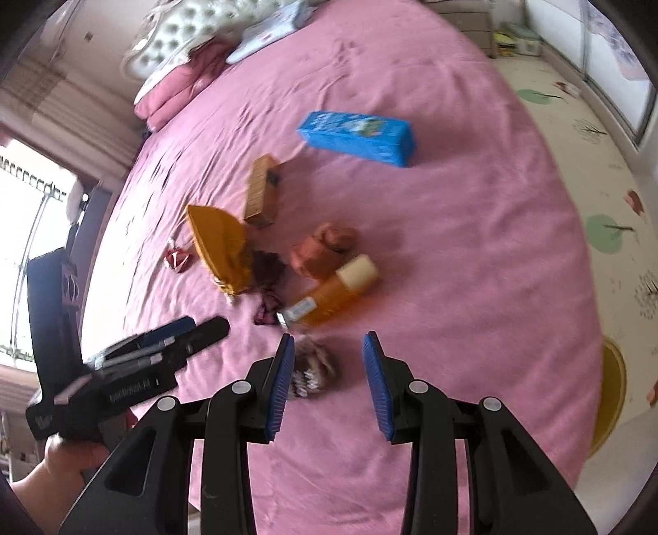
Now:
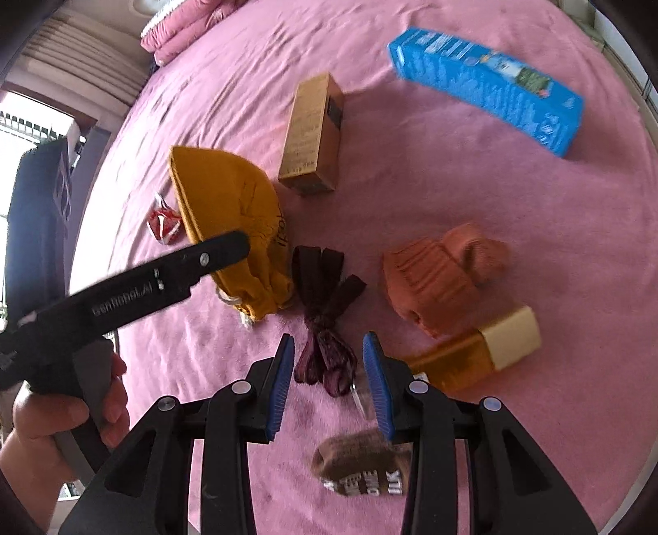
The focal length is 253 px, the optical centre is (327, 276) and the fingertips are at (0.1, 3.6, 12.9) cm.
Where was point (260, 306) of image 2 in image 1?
[236, 285]
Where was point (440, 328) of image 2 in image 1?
[318, 276]
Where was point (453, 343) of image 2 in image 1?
[325, 282]
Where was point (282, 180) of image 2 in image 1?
[246, 220]
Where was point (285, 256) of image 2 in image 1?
[249, 262]
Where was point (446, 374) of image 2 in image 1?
[322, 298]
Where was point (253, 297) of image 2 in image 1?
[231, 280]
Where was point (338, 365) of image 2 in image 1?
[274, 307]
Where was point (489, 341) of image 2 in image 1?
[342, 277]
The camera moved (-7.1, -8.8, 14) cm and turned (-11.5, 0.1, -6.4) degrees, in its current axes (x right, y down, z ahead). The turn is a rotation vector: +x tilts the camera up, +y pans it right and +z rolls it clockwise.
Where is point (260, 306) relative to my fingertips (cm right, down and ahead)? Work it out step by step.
Same point in image 1: (236, 285)
Lens distortion: small
Without the rotation = (236, 285) rotated by (11.5, -0.1, 6.4) degrees = (236, 223)
Shift in y = 223 − 306 = -83 px
Pixels from centre = 223 − 276 = -53 px
Depth = (focal length × move down − pixels from centre × move ahead) ÷ shift = (253 × (-8.8) − (-53) × 14) ÷ (-83) = (-2226.4 − (-742)) ÷ (-83) = -1484.4 ÷ (-83) = 17.9 cm
Right of the camera = (x − centre x) × depth ÷ focal length = (260 − 327) × 17.9 ÷ 253 = -4.7 cm
Down from the camera = (y − centre y) × depth ÷ focal length = (306 − 276) × 17.9 ÷ 253 = 2.1 cm
Offset = (right, down, depth) − fingertips = (-4.7, 2.1, 17.9) − (0.1, 3.6, 12.9) = (-4.8, -1.5, 5.0) cm
Between the fingers? no
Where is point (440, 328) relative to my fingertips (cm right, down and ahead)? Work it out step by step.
Same point in image 1: (318, 276)
Lens distortion: too large to triangulate
Depth by eye ≈ 13.6 cm
Right of the camera ≈ 6.7 cm
Down from the camera ≈ 3.1 cm
Offset = (right, down, depth) − fingertips = (6.7, 3.1, 13.6) − (0.1, 3.6, 12.9) = (6.6, -0.5, 0.7) cm
Between the fingers? no
